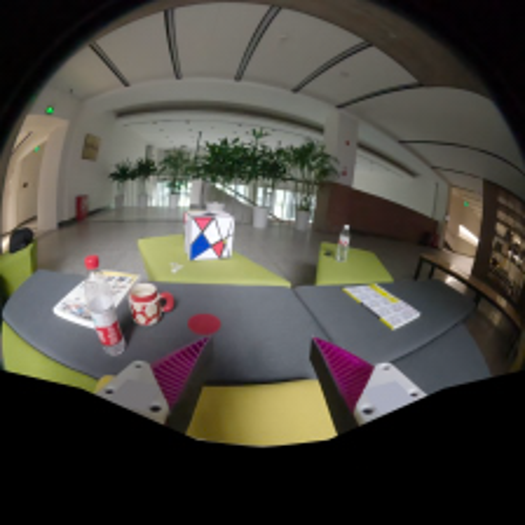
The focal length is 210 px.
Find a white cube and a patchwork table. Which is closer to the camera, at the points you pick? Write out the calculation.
White cube: pixel (207, 235), depth ≈ 90.8 cm
Patchwork table: pixel (277, 301), depth ≈ 69.8 cm
Comparison: 69.8 < 90.8
Closer to the camera: patchwork table
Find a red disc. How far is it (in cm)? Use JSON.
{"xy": [205, 324], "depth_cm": 51.9}
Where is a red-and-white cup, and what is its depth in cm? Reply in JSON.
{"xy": [146, 303], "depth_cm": 44.4}
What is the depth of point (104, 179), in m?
4.126
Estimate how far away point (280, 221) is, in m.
5.009
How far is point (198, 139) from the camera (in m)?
6.096
